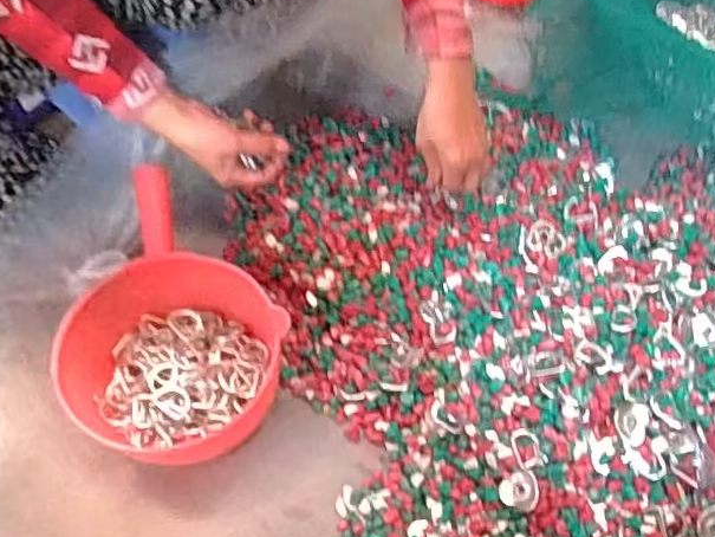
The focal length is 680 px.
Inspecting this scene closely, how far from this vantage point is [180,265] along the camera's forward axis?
2.285 ft

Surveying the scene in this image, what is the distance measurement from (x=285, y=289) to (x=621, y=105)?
0.480 meters

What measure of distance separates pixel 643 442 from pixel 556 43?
1.646 ft

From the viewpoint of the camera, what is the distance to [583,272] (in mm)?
717

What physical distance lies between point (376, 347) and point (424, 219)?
165 millimetres

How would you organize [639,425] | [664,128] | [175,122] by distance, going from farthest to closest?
[664,128] > [175,122] > [639,425]

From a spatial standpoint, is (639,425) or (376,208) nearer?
(639,425)

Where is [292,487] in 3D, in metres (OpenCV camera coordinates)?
(-0.057, 0.207, 0.658)

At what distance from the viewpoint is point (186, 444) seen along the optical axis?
67.4cm

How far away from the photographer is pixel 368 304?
2.370 feet

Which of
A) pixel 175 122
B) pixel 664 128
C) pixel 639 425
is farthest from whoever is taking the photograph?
pixel 664 128

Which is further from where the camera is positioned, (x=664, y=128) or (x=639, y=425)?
(x=664, y=128)

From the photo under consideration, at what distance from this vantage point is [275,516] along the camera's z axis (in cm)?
64.3

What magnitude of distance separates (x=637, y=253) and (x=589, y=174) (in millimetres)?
128

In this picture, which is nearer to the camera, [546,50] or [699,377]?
[699,377]

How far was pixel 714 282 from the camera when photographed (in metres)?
0.688

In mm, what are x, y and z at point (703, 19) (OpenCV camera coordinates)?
(498, -358, 919)

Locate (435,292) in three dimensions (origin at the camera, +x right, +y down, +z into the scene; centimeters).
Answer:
(8.5, 2.6, 72.1)

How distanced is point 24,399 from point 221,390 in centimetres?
19.5

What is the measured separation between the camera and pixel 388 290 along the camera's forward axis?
73.0 centimetres

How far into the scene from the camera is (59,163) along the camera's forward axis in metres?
0.830

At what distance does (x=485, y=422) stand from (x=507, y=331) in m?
0.095

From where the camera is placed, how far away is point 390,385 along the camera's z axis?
676mm
